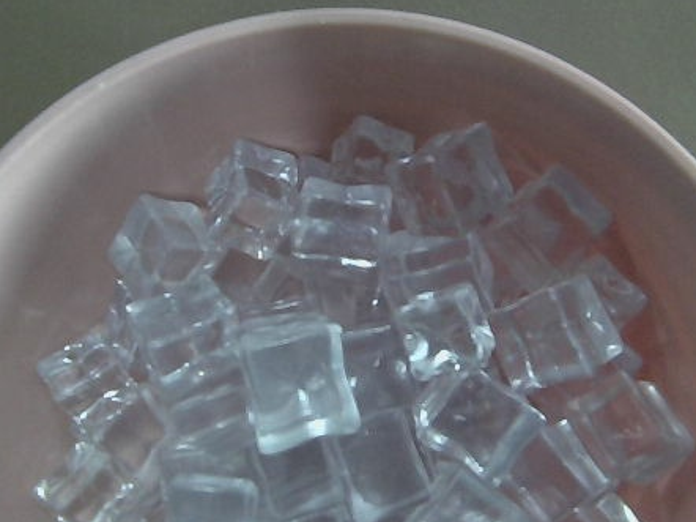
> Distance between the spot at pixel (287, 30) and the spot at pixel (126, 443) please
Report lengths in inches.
The spot at pixel (287, 30) and the spot at pixel (126, 443) are 4.8 in apart.
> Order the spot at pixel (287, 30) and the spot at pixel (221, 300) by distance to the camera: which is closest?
Between the spot at pixel (221, 300) and the spot at pixel (287, 30), the nearer to the camera turns out to be the spot at pixel (287, 30).
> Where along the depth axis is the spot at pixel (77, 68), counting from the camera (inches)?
The camera is separated from the spot at pixel (77, 68) by 10.2 in.
